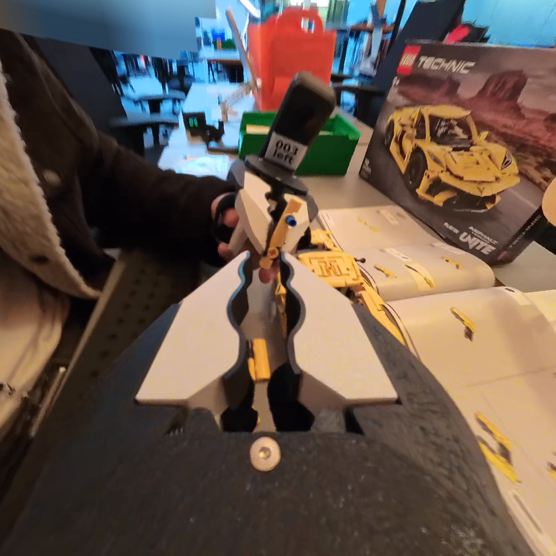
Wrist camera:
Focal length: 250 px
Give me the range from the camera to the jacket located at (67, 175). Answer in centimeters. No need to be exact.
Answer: ~28 centimeters
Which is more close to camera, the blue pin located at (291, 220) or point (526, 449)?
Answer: The blue pin located at (291, 220)
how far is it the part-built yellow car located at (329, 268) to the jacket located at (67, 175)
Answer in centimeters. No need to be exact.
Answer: ~32 centimeters
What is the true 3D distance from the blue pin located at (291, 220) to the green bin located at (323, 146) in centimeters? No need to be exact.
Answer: ~55 centimeters
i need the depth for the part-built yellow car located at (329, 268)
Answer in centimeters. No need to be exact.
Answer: ~31 centimeters
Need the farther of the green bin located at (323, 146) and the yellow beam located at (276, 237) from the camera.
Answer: The green bin
